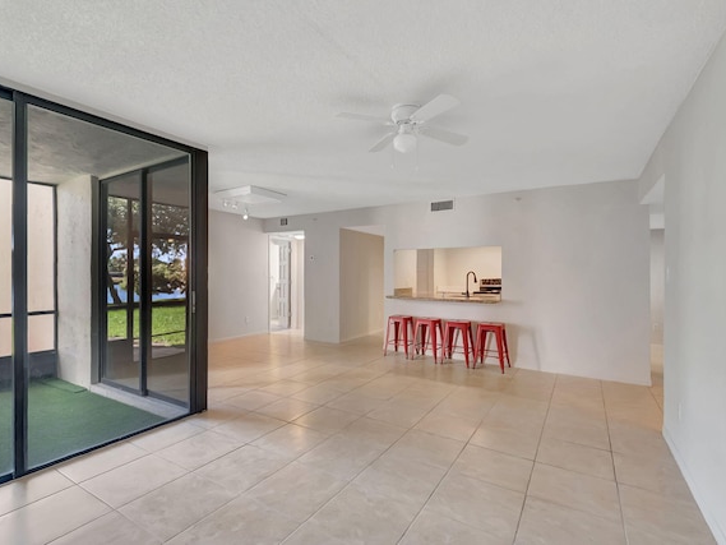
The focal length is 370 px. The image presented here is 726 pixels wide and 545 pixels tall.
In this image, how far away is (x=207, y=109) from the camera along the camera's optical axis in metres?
2.69

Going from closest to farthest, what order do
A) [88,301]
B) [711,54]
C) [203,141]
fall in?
[711,54], [203,141], [88,301]

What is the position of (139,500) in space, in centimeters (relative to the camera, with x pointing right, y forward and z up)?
(-134, 214, -137)

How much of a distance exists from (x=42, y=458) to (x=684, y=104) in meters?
5.17

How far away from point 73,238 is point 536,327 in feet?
19.4

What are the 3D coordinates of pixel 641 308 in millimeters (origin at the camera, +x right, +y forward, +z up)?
(3446, 4701, -445)

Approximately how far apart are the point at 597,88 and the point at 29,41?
3.31 m

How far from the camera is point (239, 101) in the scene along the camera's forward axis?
257cm

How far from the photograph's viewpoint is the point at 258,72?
2.18 metres

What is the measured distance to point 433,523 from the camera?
2.02 metres

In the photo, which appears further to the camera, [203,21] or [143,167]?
[143,167]

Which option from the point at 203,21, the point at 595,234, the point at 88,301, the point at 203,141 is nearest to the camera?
the point at 203,21

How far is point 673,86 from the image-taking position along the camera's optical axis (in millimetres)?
2414

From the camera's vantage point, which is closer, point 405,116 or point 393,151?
point 405,116

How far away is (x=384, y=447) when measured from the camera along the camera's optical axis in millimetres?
2890

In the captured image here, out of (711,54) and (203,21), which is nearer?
(203,21)

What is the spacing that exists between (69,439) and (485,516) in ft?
10.5

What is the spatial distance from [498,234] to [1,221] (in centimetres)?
563

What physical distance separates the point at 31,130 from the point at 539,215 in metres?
5.70

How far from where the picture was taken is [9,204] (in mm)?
2795

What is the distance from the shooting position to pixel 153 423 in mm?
3263

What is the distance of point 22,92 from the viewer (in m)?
2.36

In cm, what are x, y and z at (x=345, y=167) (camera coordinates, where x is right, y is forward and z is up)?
(-21, 421, 120)
